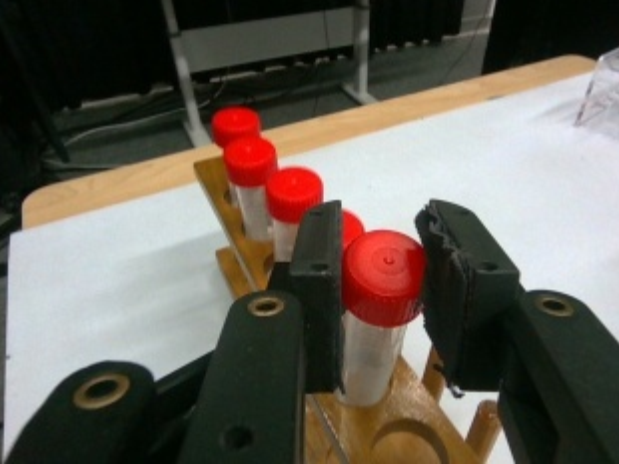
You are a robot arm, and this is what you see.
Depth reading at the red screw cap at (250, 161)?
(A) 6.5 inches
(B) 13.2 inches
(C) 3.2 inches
(A)
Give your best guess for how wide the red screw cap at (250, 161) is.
0.7 inches
